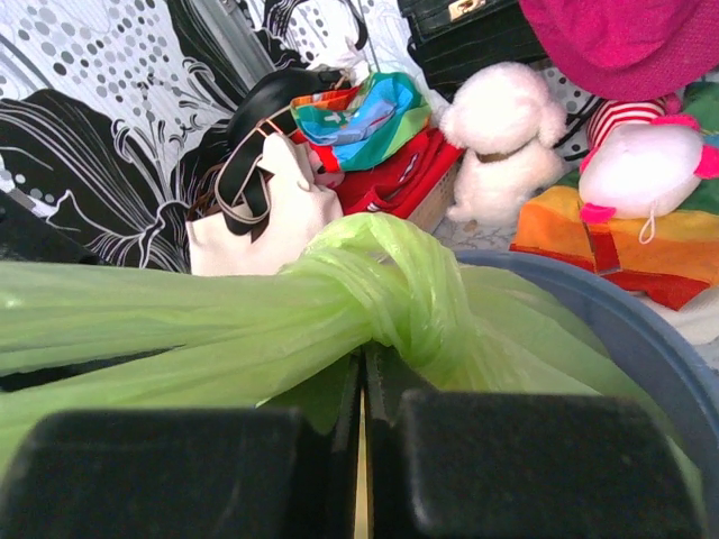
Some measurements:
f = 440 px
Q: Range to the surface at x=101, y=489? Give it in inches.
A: 1.2
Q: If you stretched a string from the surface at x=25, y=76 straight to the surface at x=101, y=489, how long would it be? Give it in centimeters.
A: 69.3
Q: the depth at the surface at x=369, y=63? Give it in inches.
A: 27.6
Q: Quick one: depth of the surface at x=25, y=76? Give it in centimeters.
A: 53.5
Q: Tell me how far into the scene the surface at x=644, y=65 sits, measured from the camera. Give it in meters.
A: 0.432
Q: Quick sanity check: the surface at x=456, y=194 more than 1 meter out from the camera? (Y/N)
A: N
